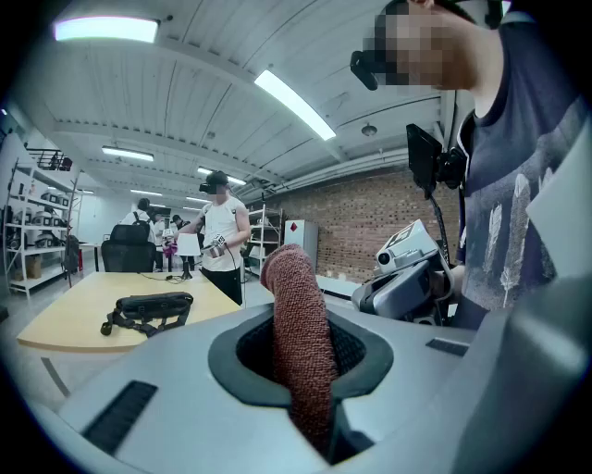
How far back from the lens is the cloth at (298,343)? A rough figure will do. ~6 centimetres
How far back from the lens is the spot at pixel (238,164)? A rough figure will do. ~296 centimetres
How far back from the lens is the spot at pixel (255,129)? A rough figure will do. ~202 centimetres
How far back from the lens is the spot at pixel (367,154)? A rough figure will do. ~246 centimetres
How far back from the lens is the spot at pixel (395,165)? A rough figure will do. ~207 centimetres
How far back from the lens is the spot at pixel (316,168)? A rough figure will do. ~334 centimetres
